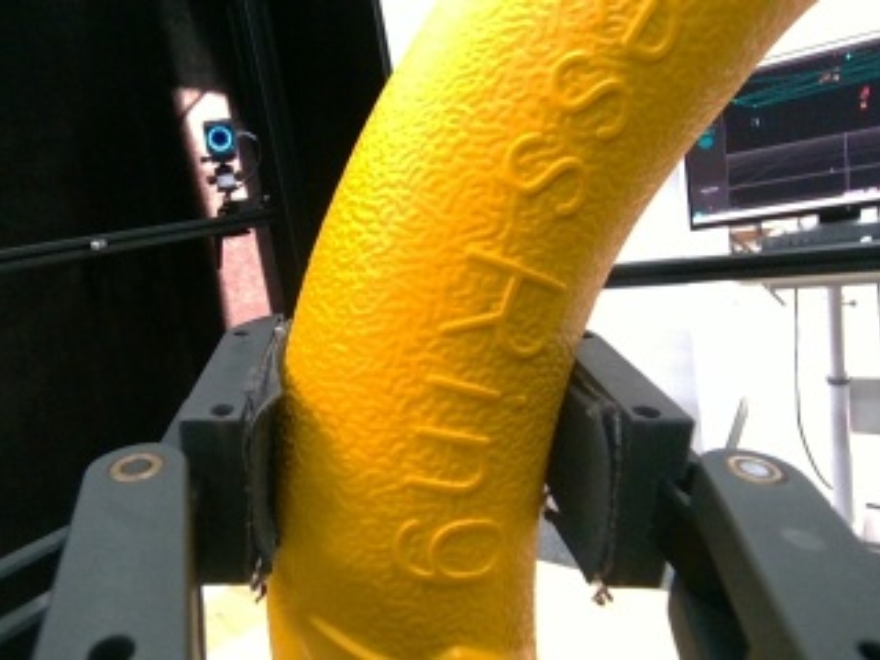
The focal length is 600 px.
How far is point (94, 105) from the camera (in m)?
1.239
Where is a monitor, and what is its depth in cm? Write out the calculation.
Position in the image: (820, 144)
Edge pixels: (799, 53), (838, 218)
Size in the image = sqrt((838 - 799)^2 + (218 - 53)^2) = 170 px
True size: about 35.8 cm
Depth = focal length * true size / size in the image = 600 * 35.8 / 170 = 126.4 cm
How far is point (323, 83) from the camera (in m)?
1.397
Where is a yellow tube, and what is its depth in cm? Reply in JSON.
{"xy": [548, 103], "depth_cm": 6.7}
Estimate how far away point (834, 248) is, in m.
0.866
